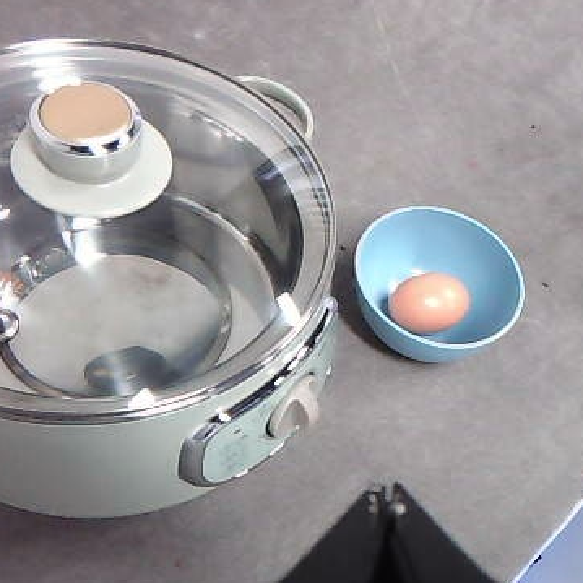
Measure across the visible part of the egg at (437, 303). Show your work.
Physical size ≈ 5.6 cm
Edge pixels: (388, 303), (468, 303)
Size in pixels = 468 - 388 = 80 px
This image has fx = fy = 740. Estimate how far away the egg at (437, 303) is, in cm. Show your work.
Depth = focal length * physical size / size in pixels = 740 * 5.6 / 80 = 51.8 cm
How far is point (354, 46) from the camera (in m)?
0.701
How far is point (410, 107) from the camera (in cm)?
67.1
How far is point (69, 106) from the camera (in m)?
0.329
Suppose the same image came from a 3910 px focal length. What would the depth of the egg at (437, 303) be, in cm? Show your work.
Depth = focal length * physical size / size in pixels = 3910 * 5.6 / 80 = 273.7 cm
